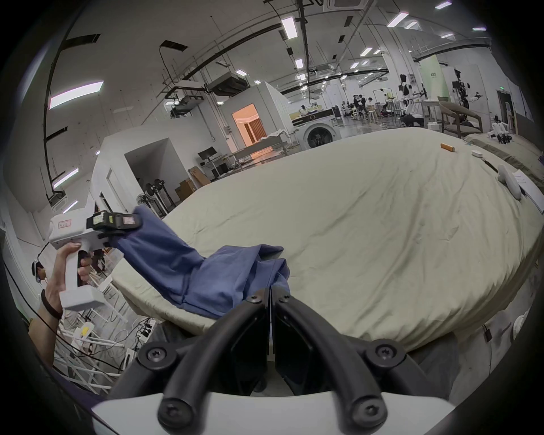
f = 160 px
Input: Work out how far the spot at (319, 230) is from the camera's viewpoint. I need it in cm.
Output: The depth is 32.1 cm.
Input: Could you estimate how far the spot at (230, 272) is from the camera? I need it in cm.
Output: I'd say 28.4 cm.
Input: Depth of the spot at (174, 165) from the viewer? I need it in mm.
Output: 5140 mm.
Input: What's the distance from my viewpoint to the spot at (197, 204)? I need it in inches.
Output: It's about 37.7 in away.
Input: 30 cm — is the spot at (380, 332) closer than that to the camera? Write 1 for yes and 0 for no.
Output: 1
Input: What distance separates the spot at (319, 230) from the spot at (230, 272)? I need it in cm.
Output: Roughly 19.5 cm.
